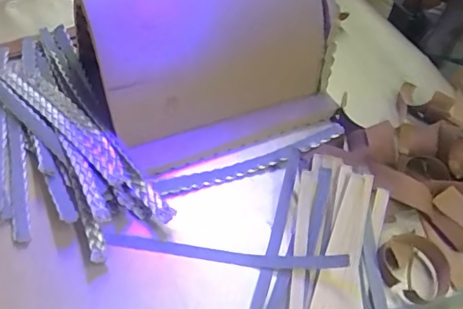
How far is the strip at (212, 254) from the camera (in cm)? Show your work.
Opposite edges: (108, 243), (346, 267)
True size ≈ 16.6 cm
Size in the image = √((346 - 108)² + (267 - 243)²) = 239 px
Focal length ≈ 470 px
Distance = focal length × true size / size in the image = 470 × 16.6 / 239 = 32.6 cm
